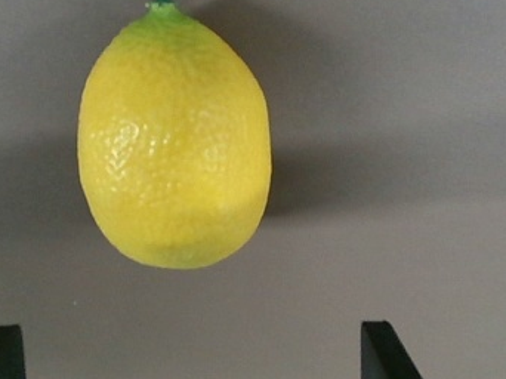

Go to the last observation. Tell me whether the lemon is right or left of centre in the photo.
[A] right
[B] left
B

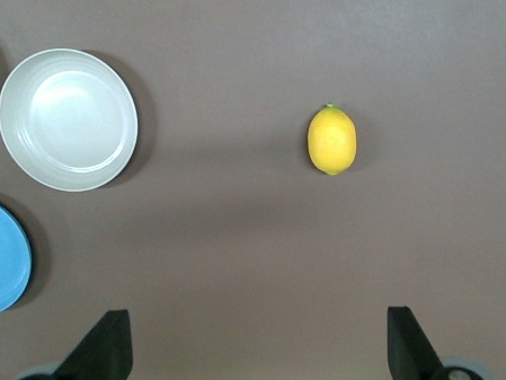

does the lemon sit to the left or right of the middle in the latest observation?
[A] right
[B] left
A

